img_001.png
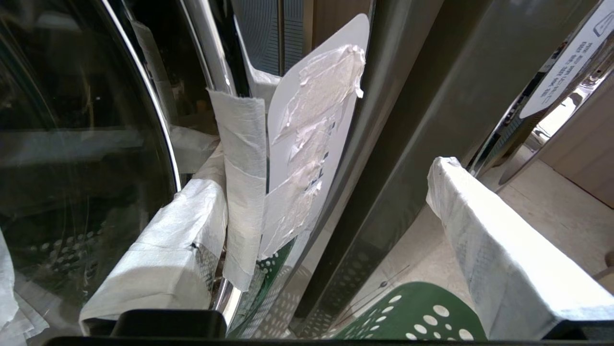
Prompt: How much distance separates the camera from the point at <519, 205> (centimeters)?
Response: The camera is 106.3 cm from the point at <519, 205>.

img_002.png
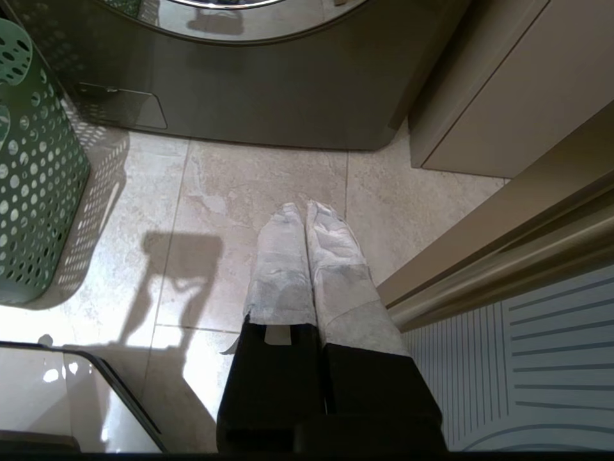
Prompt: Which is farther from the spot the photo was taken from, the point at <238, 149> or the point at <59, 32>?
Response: The point at <238, 149> is further.

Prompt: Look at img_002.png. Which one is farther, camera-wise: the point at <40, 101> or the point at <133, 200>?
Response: The point at <133, 200> is the farther one.

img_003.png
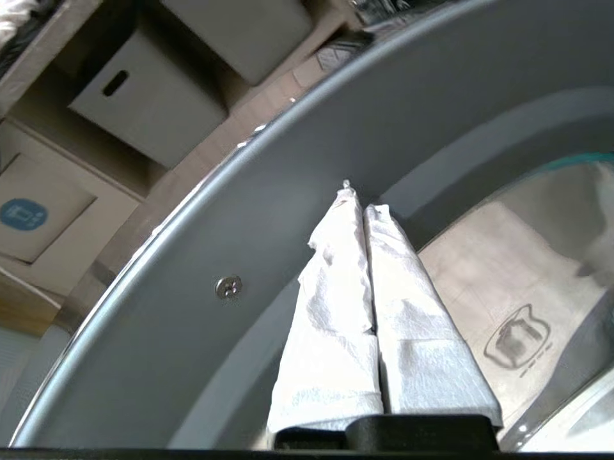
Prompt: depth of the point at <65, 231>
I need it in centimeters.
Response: About 114.2 cm from the camera.

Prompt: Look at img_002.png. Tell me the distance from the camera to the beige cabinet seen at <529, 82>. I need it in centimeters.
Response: Depth: 59.6 cm.

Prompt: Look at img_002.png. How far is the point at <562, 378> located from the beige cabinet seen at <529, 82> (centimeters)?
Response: About 47.4 cm apart.

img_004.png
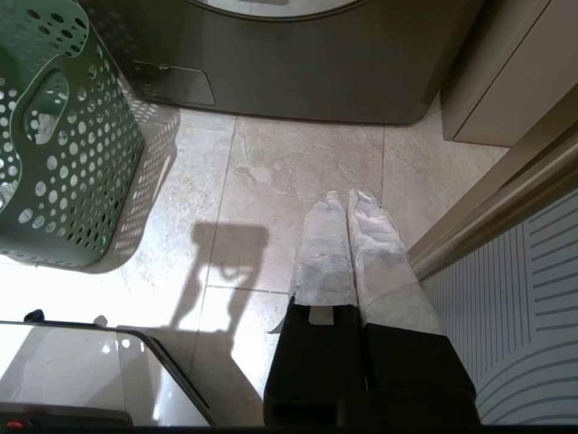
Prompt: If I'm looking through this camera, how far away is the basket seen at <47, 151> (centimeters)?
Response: Around 51.4 cm.

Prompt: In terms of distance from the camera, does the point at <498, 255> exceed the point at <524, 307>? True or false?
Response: true

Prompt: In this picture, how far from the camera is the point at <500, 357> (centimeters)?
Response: 32.4 cm or so.

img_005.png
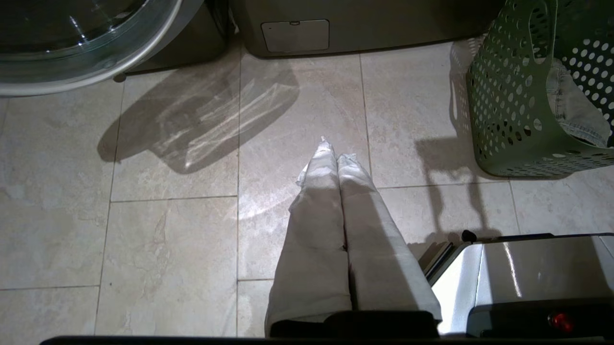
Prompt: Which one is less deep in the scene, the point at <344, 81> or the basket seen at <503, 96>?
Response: The basket seen at <503, 96> is nearer the lens.

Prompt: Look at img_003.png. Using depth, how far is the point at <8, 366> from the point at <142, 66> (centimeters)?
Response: approx 86.3 cm

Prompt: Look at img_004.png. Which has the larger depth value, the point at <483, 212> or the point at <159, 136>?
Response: The point at <159, 136>.

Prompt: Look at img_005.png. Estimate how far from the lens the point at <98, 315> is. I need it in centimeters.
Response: Somewhere near 69.1 cm.

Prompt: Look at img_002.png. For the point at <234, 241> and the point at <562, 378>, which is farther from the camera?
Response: The point at <234, 241> is the more distant one.

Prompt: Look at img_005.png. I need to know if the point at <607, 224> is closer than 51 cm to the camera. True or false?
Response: false

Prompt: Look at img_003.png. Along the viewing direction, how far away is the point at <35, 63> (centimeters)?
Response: 83.4 cm or so.

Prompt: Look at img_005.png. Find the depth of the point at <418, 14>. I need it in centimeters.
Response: I'd estimate 69.5 cm.

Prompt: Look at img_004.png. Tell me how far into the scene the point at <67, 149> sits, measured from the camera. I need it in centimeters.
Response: 55.4 cm.

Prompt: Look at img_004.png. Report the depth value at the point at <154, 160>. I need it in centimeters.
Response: Its depth is about 80.7 cm.

